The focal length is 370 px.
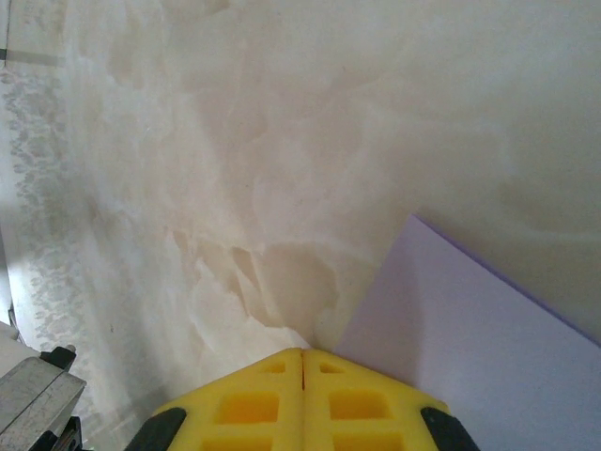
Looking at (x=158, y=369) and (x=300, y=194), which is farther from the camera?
(x=158, y=369)

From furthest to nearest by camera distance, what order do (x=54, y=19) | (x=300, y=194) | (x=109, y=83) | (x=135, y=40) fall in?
(x=54, y=19) → (x=109, y=83) → (x=135, y=40) → (x=300, y=194)

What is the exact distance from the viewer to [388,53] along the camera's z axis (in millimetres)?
67

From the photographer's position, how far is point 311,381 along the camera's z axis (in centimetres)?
7.3

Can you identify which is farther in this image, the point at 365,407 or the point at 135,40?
the point at 135,40

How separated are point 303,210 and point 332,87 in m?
0.028

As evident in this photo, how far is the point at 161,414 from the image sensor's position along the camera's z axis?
62mm

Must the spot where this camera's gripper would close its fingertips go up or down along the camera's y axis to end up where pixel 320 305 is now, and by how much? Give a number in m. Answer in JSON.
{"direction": "up", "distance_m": 0.017}

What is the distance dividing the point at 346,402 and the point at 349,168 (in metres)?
0.047

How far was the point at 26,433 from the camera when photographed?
0.394ft

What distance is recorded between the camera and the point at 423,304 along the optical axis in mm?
69

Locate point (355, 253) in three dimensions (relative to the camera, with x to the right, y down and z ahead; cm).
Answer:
(1.2, 0.5, 7.9)

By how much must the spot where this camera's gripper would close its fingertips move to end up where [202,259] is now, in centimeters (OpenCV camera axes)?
(-3.4, -2.5, 3.2)

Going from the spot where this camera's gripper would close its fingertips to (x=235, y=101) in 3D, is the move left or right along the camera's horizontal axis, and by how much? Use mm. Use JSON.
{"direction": "left", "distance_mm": 18}

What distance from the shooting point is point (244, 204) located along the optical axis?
10.4cm

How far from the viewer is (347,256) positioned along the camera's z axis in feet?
0.266

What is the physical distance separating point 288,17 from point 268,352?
0.287 ft

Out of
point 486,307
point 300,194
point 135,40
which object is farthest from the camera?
point 135,40

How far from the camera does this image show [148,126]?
13.7cm

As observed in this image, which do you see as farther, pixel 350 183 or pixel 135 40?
pixel 135 40

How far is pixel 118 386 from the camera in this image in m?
0.221

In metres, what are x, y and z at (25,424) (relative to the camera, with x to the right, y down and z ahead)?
(-0.090, 0.063, 0.119)

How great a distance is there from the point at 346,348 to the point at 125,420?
202 mm

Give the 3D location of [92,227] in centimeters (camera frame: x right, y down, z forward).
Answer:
(-11.6, -0.1, 20.5)

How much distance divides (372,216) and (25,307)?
50.7 centimetres

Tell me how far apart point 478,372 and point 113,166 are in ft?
0.545

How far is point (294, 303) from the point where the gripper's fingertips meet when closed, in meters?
0.017
